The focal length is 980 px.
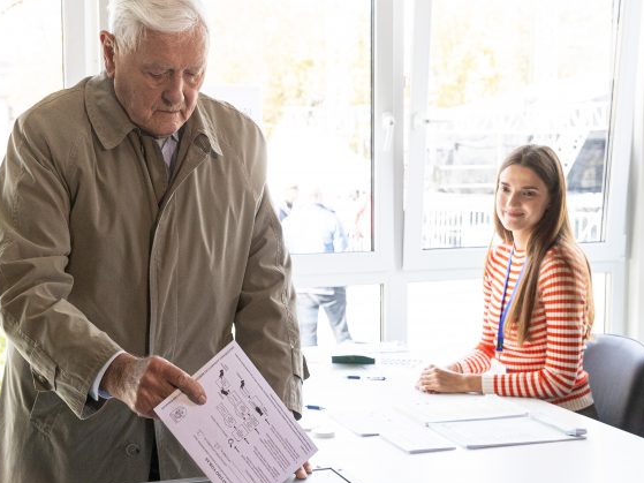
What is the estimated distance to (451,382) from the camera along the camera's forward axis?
2.50 meters

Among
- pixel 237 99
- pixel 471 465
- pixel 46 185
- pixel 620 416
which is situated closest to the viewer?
pixel 46 185

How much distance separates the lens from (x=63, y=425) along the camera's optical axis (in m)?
1.63

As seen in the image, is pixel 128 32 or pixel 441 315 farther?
pixel 441 315

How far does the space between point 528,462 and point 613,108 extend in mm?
2454

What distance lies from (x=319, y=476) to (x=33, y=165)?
26.9 inches

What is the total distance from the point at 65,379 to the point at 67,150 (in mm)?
398

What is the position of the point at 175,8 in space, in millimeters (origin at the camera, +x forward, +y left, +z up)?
(1558, 232, 368)

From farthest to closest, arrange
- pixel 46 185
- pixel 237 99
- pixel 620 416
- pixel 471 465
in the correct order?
pixel 237 99 > pixel 620 416 > pixel 471 465 > pixel 46 185

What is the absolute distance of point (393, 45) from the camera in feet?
12.1

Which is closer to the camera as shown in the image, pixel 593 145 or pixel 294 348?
pixel 294 348

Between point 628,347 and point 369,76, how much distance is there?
156cm

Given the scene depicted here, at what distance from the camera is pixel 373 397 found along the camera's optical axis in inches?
98.1

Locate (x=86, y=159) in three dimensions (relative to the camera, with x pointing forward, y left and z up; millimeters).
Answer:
(1599, 384, 134)

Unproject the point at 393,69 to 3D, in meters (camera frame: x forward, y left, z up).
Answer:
(3.70, -0.27, 0.64)

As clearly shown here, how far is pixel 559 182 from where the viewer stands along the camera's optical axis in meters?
2.65

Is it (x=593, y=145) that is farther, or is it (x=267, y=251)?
(x=593, y=145)

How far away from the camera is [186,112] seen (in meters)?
1.64

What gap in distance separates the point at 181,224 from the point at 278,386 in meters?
0.33

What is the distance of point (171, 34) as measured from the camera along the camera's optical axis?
5.11ft

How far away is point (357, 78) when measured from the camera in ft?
12.1

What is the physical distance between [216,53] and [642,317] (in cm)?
203

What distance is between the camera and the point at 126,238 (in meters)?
1.61
